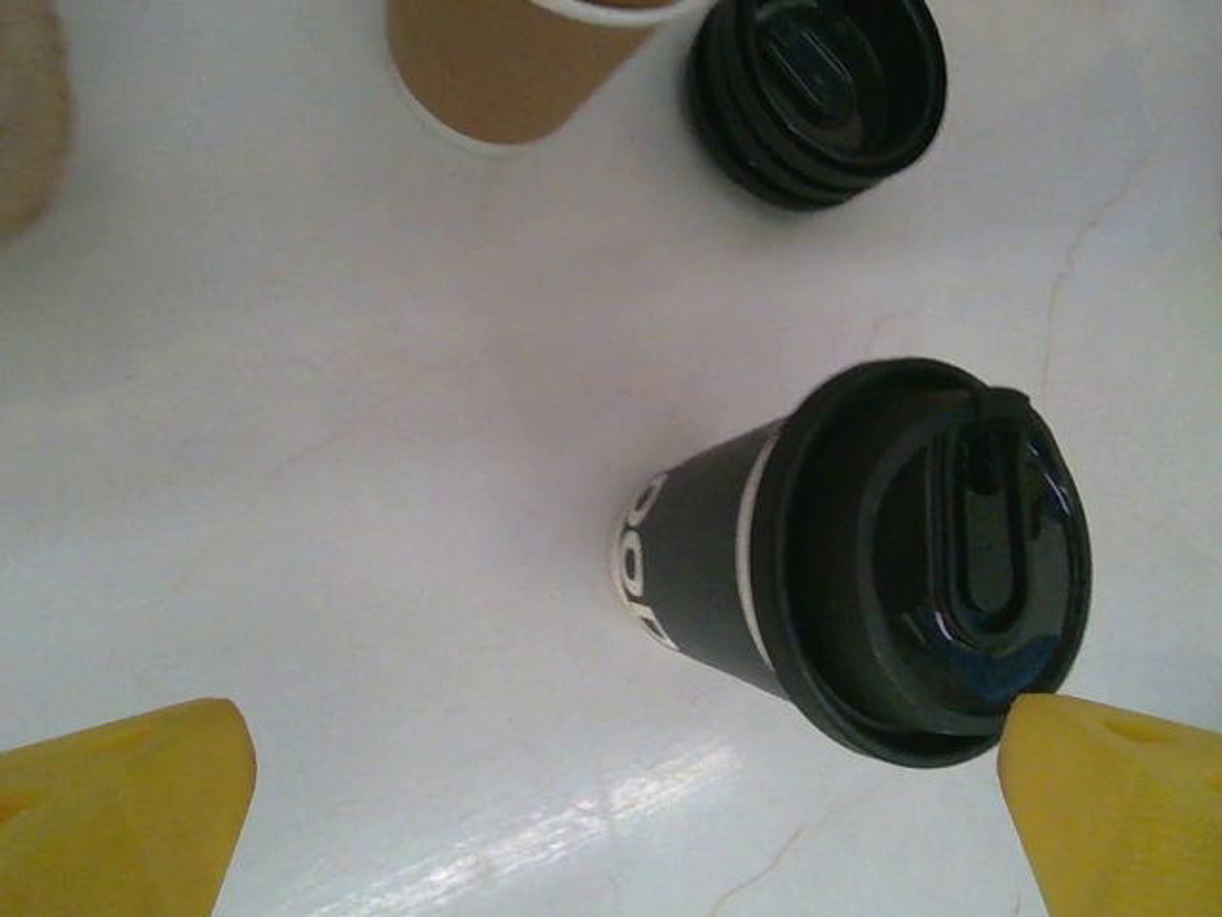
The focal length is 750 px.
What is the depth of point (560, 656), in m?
0.241
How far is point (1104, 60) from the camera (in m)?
0.404
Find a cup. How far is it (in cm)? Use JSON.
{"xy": [871, 558], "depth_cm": 14.2}
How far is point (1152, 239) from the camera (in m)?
0.403
